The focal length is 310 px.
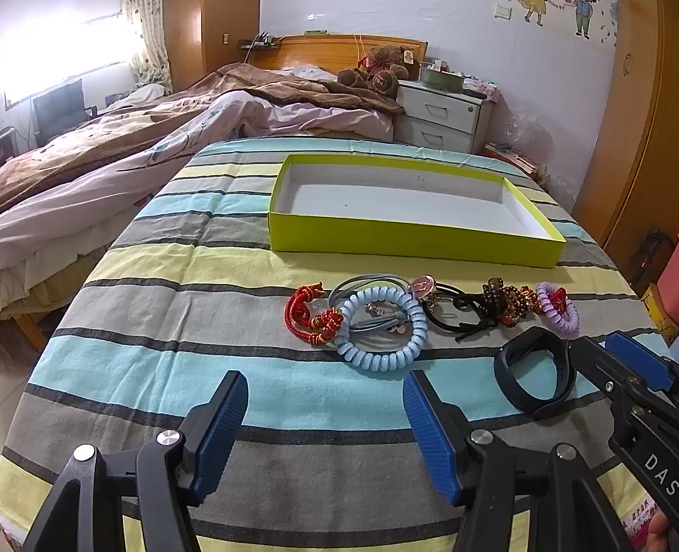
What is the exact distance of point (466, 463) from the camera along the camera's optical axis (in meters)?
0.066

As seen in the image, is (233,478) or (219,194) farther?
(219,194)

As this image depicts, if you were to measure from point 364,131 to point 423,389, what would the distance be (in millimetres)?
1246

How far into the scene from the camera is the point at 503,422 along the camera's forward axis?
0.462 ft

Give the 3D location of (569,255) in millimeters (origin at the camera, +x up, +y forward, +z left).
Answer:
(29, 286, -269)

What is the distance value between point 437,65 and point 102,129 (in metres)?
1.783

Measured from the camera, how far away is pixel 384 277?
227 millimetres

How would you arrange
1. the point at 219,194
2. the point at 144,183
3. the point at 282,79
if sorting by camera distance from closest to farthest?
the point at 219,194 < the point at 144,183 < the point at 282,79

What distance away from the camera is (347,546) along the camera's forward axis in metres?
0.092

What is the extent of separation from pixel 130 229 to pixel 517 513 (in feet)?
1.252

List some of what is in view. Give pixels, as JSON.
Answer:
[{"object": "pale blue coil bracelet", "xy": [381, 328]}]

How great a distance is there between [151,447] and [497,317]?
213 mm

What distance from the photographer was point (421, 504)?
10.8 centimetres

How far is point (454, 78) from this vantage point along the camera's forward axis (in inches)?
43.09

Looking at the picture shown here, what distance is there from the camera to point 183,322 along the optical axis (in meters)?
0.180

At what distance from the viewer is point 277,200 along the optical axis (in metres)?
0.266

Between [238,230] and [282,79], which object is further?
[282,79]

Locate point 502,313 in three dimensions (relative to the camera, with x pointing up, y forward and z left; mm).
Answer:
(-25, 196, -116)
